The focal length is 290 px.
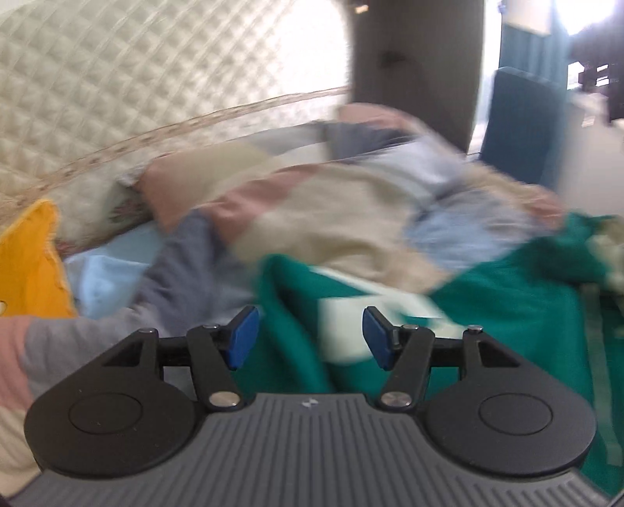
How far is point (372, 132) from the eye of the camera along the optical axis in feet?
2.00

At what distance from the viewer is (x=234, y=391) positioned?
0.06m

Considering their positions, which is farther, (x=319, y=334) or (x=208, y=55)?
(x=208, y=55)

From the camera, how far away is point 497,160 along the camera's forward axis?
1.19 m

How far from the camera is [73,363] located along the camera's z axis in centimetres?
16.5

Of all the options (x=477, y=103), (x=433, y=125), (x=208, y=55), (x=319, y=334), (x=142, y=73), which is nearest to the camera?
(x=319, y=334)

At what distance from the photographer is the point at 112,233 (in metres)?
0.50

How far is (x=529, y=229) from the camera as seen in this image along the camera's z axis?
1.679ft

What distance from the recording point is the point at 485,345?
3.33 inches

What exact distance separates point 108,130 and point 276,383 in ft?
1.86

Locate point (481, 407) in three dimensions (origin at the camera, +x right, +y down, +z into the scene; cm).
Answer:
(3.9, 3.6, 5.3)

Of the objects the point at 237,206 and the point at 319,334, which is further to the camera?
the point at 237,206

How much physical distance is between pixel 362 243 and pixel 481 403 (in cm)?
33.2

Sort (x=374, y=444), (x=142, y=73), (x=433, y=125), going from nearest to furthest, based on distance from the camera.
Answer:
(x=374, y=444) → (x=142, y=73) → (x=433, y=125)

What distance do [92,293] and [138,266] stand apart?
0.09 meters

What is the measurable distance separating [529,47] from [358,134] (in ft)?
6.70

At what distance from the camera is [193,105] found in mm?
595

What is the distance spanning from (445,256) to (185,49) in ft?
2.23

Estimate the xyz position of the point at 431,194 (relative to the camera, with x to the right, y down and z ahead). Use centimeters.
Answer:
(22.8, -10.5, 53.2)

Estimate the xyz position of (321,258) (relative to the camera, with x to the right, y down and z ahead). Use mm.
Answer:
(11, 11, 351)

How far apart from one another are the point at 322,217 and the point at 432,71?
1325mm

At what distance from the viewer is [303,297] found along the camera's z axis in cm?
23.3

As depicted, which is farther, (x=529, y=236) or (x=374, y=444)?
(x=529, y=236)
